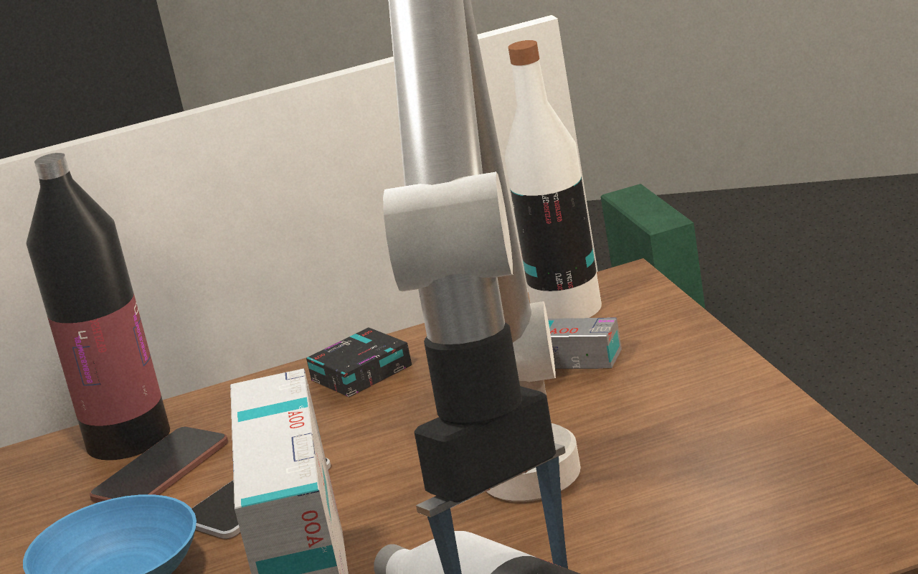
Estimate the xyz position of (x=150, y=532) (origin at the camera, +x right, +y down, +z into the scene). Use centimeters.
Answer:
(-28.2, 22.4, 170.0)

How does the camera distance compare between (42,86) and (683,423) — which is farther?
(42,86)

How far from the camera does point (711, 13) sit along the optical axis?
13.069ft

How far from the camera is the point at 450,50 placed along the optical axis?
1.289 meters

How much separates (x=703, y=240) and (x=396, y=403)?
2122mm

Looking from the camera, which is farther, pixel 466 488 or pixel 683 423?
pixel 683 423

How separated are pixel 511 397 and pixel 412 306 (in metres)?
1.023

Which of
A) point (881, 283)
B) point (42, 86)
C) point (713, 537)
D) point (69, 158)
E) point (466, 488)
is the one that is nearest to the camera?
point (466, 488)

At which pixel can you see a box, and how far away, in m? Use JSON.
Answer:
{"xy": [358, 361], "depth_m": 1.922}

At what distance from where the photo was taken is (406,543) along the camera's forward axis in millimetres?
1631

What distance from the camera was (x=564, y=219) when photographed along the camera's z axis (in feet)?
6.357

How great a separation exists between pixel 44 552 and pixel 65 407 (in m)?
0.528

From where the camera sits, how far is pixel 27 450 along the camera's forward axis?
193.4cm

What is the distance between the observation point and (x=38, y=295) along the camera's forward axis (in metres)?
2.125

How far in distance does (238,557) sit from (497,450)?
0.473 metres

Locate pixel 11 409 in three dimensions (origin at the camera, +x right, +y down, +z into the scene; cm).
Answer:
(-52.1, 14.2, 216.1)

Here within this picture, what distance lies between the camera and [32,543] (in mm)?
1664

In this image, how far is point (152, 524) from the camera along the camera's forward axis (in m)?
1.702
